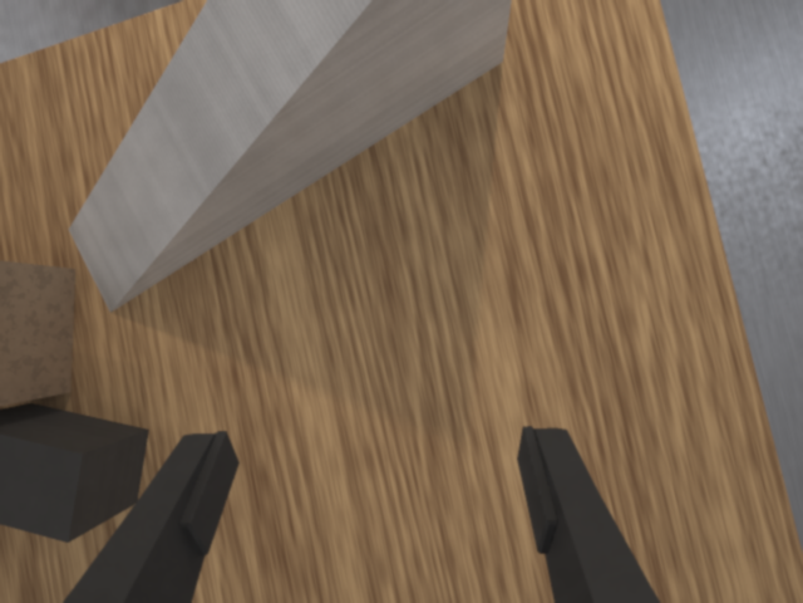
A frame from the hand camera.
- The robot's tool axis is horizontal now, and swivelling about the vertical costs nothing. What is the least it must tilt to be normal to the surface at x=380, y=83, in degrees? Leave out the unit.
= 0
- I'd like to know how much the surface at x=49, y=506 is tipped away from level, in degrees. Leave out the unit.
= 0
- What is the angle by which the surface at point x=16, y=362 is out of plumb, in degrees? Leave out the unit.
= 0
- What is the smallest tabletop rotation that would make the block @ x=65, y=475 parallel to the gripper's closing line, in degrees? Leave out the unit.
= 11
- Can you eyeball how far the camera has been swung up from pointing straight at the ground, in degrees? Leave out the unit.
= 8
